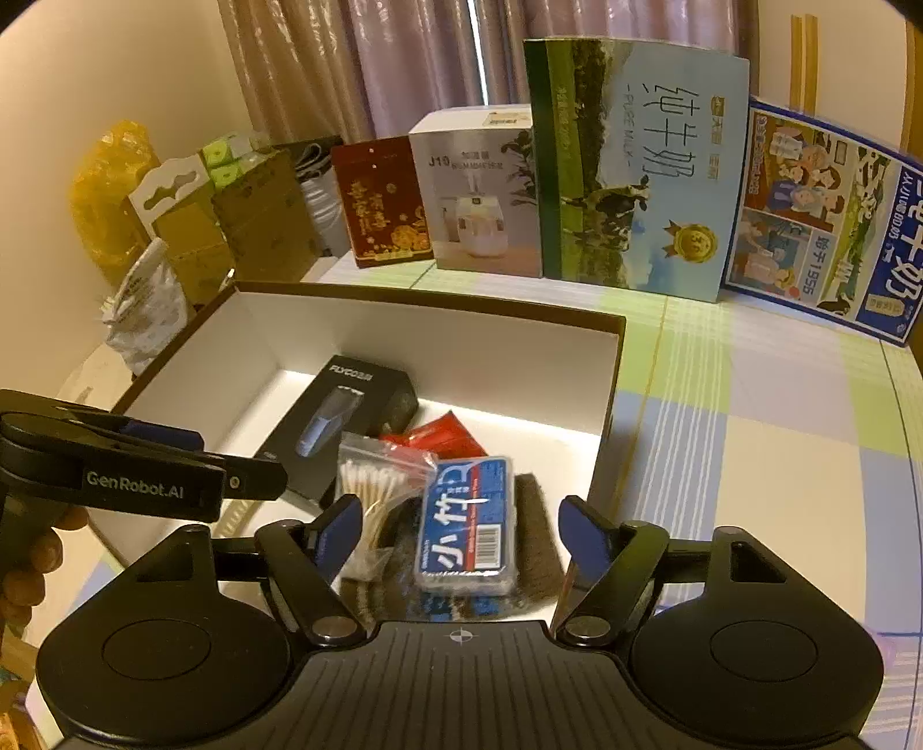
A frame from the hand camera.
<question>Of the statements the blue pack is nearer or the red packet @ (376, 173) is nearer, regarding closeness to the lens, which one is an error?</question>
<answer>The red packet is nearer.</answer>
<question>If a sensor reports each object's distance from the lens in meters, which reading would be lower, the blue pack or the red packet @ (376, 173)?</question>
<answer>The blue pack.</answer>
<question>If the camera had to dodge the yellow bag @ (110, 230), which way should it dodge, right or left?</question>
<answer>Right.</answer>
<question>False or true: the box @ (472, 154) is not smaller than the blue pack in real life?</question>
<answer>True.</answer>
